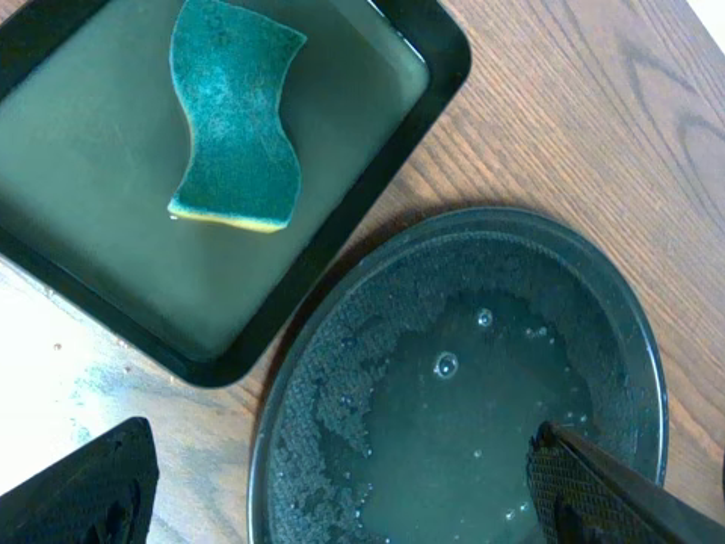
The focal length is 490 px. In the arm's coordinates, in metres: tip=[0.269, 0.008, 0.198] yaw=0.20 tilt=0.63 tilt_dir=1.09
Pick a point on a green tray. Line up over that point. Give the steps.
Green tray: pixel (55, 168)
Where the gripper would land: (190, 337)
Error right in the picture ~ -0.071 m
Error up in the picture ~ 0.090 m
Picture right, in the arm's axes = (cos(yaw), sin(yaw)) = (cos(0.20), sin(0.20)) = (0.980, 0.199)
Picture up, in the arm's axes = (-sin(yaw), cos(yaw)) = (-0.199, 0.980)
Move = error right * picture right + error up * picture up = -0.071 * (0.980, 0.199) + 0.090 * (-0.199, 0.980) = (-0.087, 0.074) m
Goal = tip + move = (0.269, 0.008) + (-0.087, 0.074) = (0.182, 0.082) m
Length of the move = sqrt((-0.087)**2 + 0.074**2) = 0.114 m
Already lined up (within 0.02 m)? 0.114 >= 0.02, so no
